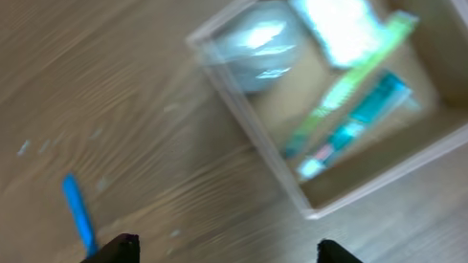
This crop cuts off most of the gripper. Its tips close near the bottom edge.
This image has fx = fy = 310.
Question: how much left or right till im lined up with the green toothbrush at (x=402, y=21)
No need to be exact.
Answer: It comes to 175 mm to the right.

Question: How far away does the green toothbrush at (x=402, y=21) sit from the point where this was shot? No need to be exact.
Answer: 306 mm from the camera.

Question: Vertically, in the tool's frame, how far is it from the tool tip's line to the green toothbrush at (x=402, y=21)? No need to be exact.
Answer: Target offset 45 mm up.

